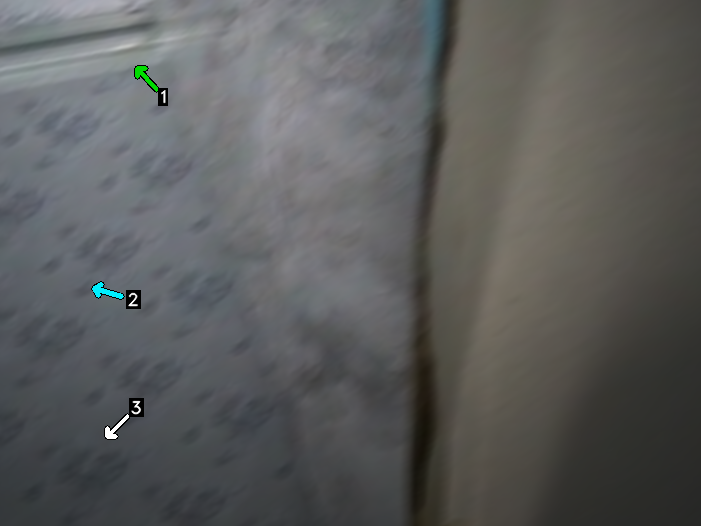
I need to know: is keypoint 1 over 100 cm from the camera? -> No.
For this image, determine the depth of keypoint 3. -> The depth of keypoint 3 is 71.7 cm.
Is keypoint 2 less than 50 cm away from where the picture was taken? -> No.
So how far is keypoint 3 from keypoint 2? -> In the real scene, keypoint 3 and keypoint 2 are separated by 12.4 cm, point to point.
